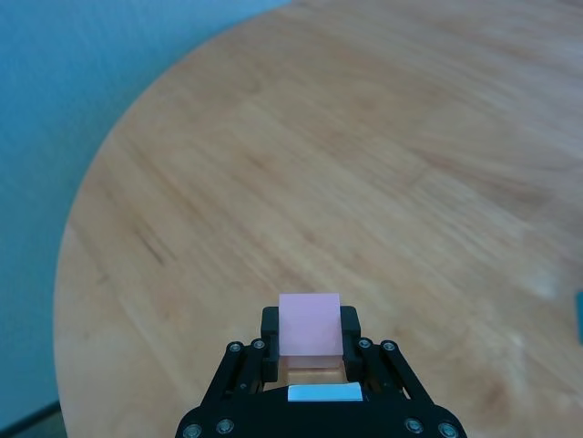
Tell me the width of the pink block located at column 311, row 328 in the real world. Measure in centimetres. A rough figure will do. ~3 cm
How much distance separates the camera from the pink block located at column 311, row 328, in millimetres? ~168 mm
